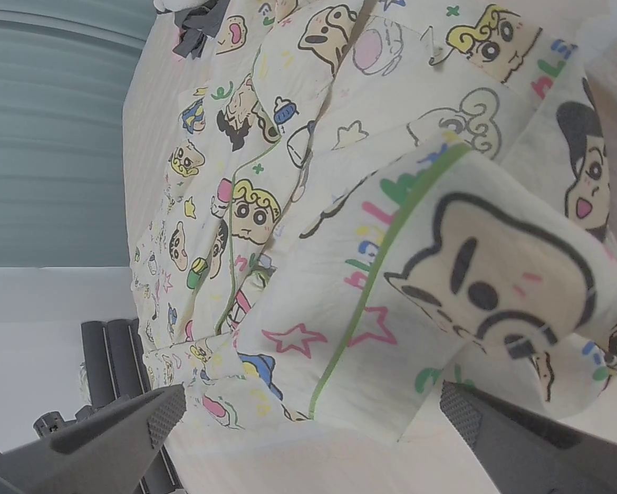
### How far is the surface at column 475, row 448 from me, looking through this camera? Round it. Reply in plain English.
The estimated depth of the surface at column 475, row 448 from the camera is 6 centimetres.

### How far does the camera sit from the surface at column 482, row 439? Round it. Reply in plain English.
From where the picture was taken, the surface at column 482, row 439 is about 6 centimetres away.

### Roughly how far is the surface at column 321, row 43 from the surface at column 264, row 18 in the actual scene? Round it. Reply in plain English.
The direct distance between the surface at column 321, row 43 and the surface at column 264, row 18 works out to 7 centimetres.

### Tell me the distance from the viewpoint to the surface at column 427, row 366. Round it. Reply in plain English.
From where the picture was taken, the surface at column 427, row 366 is about 9 centimetres away.

### Give the depth of the surface at column 220, row 320 relative to the camera. Round it. Reply in plain English.
Relative to the camera, the surface at column 220, row 320 sits at a depth of 22 centimetres.

### I want to know how far the surface at column 469, row 457 is from the camera. Round it. Reply in plain English.
The surface at column 469, row 457 lies at roughly 9 centimetres from the camera.

### distance camera the surface at column 264, row 18
Round it. Reply in plain English.
From the viewpoint of this photo, the surface at column 264, row 18 is 17 centimetres away.

